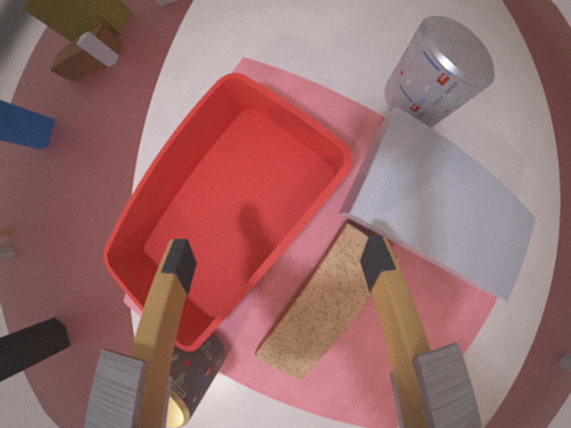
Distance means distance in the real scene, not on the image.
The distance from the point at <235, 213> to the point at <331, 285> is 114 millimetres.
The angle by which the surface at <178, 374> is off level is 90 degrees.
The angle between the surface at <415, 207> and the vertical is 90 degrees.
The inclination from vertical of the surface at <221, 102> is 0 degrees.
